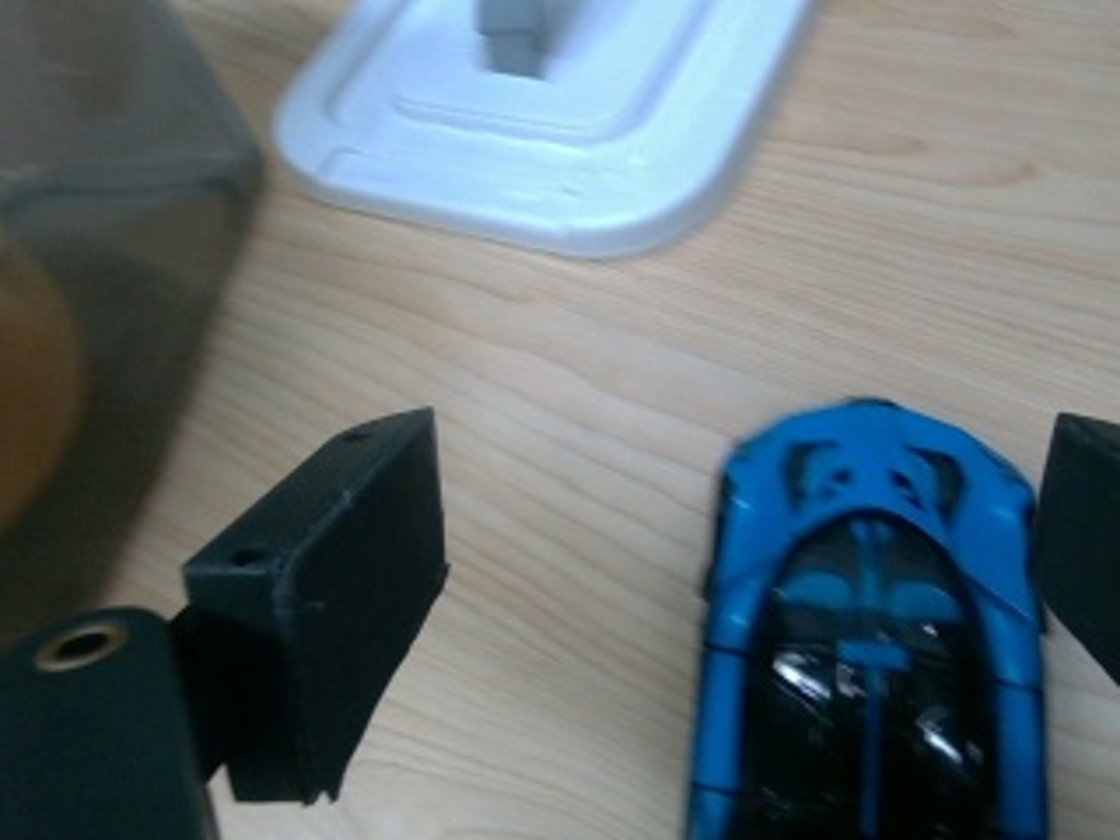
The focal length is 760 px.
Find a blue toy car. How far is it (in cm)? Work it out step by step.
Pixel: (869, 691)
Endpoints: (708, 619), (1037, 619)
Size in pixels = 1037 - 708 = 329 px
Actual size ≈ 6.2 cm
Depth = focal length × actual size / size in pixels = 760 × 6.2 / 329 = 14.3 cm
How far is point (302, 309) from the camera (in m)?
0.239
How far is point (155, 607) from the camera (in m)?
0.198
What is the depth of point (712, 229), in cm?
22.9
